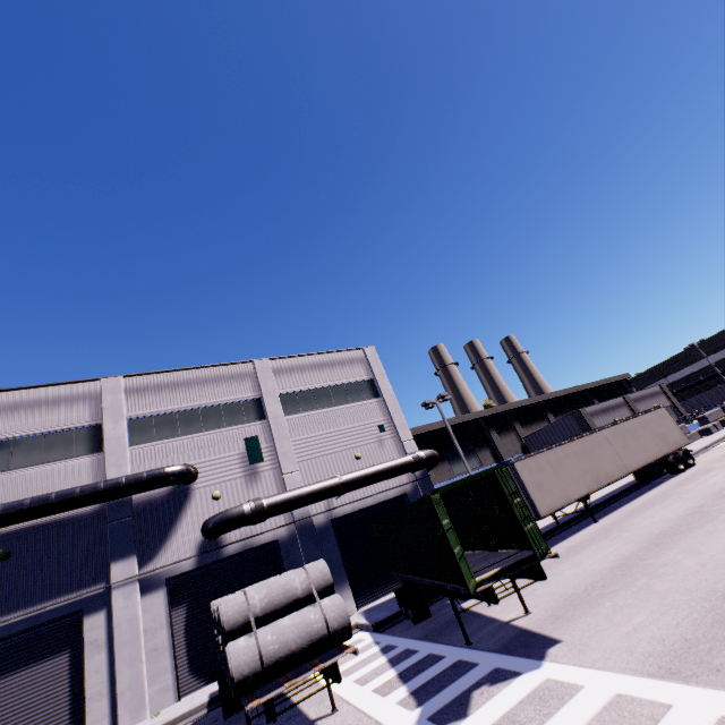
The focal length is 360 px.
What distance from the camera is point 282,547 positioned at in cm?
1833

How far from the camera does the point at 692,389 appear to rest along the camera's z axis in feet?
188

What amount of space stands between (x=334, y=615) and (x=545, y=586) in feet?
25.6

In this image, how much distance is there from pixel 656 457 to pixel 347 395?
754 inches

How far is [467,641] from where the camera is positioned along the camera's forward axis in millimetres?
9266

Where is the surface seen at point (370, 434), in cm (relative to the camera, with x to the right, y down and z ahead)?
(55, 466, 2350)

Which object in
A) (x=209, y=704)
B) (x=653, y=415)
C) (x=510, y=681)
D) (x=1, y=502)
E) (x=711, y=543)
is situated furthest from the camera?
(x=653, y=415)

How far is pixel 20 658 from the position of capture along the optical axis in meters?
13.6

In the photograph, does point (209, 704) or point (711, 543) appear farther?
point (209, 704)

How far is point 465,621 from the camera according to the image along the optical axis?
1120cm

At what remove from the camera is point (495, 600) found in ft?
25.7

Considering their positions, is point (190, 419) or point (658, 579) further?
point (190, 419)

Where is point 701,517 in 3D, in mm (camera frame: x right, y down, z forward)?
(11319, 5159, 12094)

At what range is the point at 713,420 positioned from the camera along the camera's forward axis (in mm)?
37875

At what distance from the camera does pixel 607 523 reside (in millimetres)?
16562

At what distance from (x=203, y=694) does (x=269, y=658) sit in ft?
36.2

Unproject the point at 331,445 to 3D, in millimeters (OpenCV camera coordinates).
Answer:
(-1901, 5082, 22125)

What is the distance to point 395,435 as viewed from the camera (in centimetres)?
2411

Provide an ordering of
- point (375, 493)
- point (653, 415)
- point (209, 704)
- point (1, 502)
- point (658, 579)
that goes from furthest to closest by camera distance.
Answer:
point (653, 415) > point (375, 493) > point (1, 502) > point (209, 704) > point (658, 579)

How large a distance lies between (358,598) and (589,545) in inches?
443

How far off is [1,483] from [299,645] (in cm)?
1705

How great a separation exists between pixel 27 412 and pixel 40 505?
515 cm
